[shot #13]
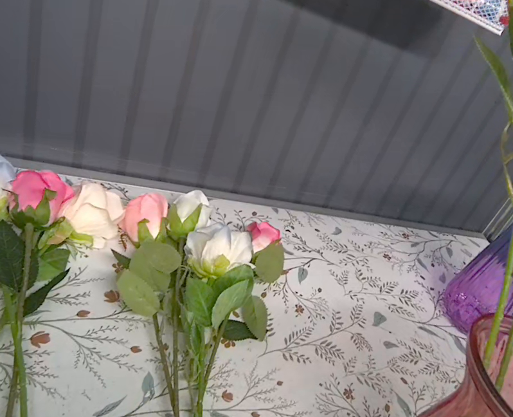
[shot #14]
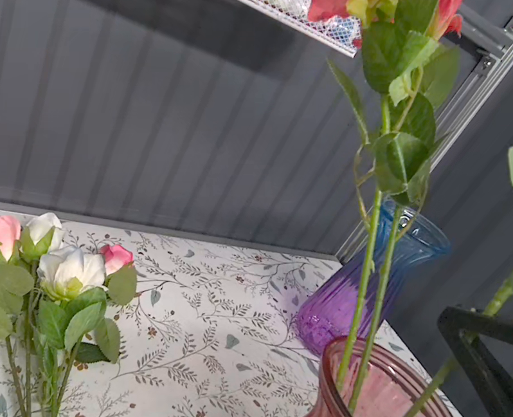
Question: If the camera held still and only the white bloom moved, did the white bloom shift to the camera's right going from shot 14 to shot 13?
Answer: yes

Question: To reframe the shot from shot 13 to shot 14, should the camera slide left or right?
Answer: right

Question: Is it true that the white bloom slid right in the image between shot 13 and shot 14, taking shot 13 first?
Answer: no

